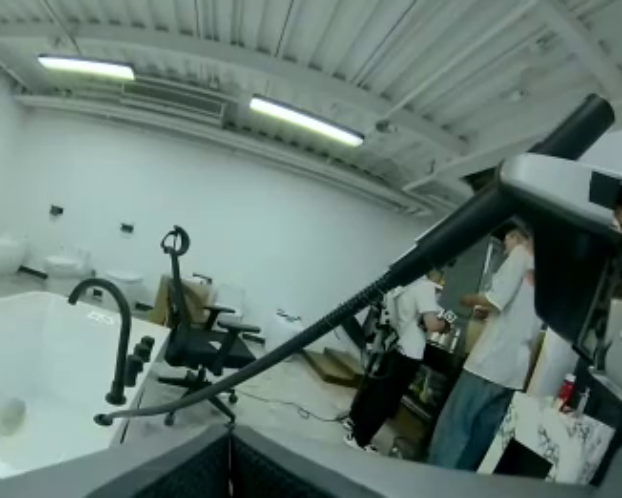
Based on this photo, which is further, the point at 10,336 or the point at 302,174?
the point at 302,174

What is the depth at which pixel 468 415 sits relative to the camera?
4.883 ft

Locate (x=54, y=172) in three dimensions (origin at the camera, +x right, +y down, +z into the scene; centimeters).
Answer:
(-346.9, -122.1, 298.4)

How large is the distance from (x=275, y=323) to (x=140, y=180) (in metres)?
2.667

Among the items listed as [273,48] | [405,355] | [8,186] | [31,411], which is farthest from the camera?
[8,186]

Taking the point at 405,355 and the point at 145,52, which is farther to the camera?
the point at 145,52

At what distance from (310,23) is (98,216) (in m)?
3.344

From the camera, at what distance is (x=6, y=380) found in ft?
2.169

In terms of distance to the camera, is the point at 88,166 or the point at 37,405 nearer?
the point at 37,405

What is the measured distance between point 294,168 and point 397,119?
161.5 centimetres

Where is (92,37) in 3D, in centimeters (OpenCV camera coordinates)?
(-184.8, -209.8, 190.6)

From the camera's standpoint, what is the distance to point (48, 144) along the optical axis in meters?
2.959

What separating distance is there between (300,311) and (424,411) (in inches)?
88.78

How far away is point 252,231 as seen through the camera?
12.661 ft

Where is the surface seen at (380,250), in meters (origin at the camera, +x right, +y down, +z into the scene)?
(1.039, 0.021, 4.436)

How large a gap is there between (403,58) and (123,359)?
107.53 inches

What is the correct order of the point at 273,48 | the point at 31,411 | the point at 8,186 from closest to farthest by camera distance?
the point at 31,411 → the point at 273,48 → the point at 8,186

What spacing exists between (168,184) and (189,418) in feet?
10.123

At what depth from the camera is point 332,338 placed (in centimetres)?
413.7

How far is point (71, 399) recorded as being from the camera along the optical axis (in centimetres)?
89.8

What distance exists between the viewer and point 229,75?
278.9cm

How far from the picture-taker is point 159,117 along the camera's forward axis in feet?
10.220

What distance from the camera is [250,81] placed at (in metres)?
2.870
